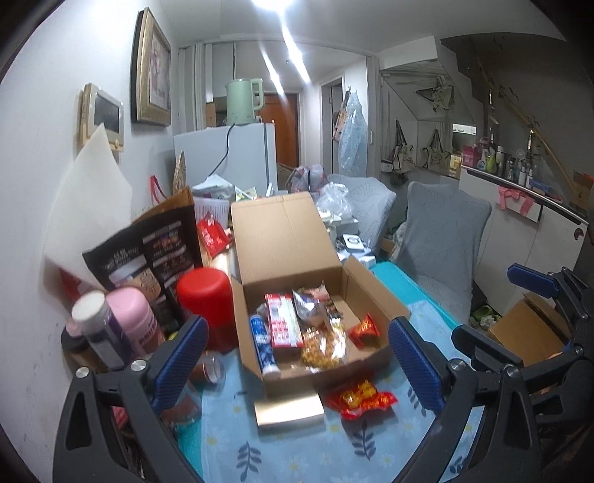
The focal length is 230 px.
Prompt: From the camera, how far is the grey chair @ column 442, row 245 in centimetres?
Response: 91.9 cm.

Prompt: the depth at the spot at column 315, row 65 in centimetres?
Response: 204.9 cm.

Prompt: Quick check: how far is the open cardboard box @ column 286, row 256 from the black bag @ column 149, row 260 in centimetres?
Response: 29.8 cm.

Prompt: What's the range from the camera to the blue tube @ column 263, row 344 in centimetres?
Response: 39.2 cm.

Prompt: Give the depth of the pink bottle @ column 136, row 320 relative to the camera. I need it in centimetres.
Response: 29.4 cm.

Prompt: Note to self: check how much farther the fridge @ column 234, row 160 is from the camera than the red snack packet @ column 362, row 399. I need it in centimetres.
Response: 73.7 cm.

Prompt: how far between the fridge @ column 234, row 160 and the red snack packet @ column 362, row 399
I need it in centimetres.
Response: 107.9 cm.

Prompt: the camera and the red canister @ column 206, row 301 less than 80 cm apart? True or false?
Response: True.

